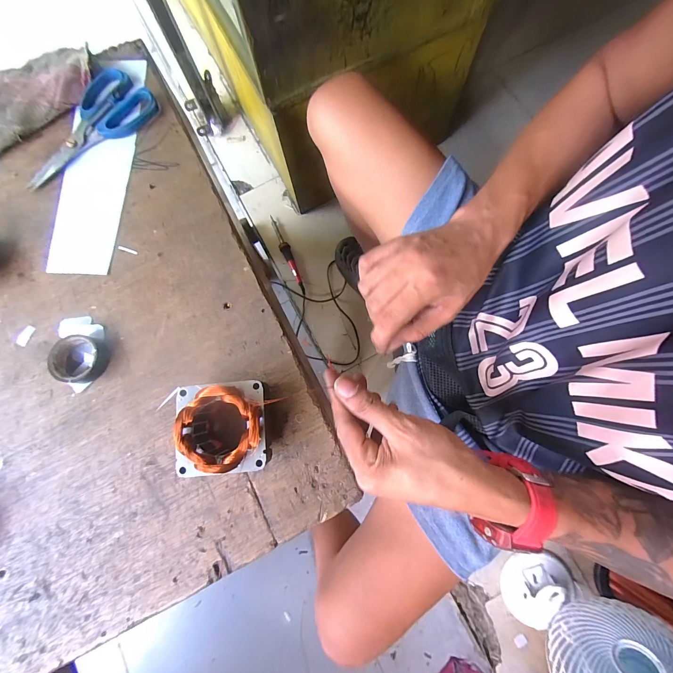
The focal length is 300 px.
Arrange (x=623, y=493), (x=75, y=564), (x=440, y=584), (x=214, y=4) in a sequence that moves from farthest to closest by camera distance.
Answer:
(x=214, y=4), (x=440, y=584), (x=75, y=564), (x=623, y=493)

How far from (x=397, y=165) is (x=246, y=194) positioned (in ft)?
2.168

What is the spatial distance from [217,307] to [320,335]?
0.509 m

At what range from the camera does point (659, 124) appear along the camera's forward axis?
0.190 m

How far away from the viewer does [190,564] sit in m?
0.272

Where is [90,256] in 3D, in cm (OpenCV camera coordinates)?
(-27.2, -8.9, 33.7)

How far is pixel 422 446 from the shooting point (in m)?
0.220

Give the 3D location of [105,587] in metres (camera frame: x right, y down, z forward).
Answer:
(-0.205, 0.223, 0.270)

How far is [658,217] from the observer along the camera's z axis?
7.15 inches

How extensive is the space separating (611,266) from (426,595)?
0.408 metres

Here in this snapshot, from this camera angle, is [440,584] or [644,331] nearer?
[644,331]

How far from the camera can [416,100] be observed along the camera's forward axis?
68.0 cm

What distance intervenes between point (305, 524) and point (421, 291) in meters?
0.229

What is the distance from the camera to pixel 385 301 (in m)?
0.250

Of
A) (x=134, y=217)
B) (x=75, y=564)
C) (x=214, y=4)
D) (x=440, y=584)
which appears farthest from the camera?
(x=214, y=4)

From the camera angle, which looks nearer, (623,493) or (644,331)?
(644,331)

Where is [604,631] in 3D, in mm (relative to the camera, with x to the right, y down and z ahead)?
(430, 473, 488)

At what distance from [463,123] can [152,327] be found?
1.013 meters

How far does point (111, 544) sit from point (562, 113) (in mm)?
592

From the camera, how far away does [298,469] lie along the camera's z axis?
0.287 m

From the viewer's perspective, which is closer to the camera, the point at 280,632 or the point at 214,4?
the point at 214,4

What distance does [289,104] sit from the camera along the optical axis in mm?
556

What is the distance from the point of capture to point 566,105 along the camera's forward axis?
300 mm
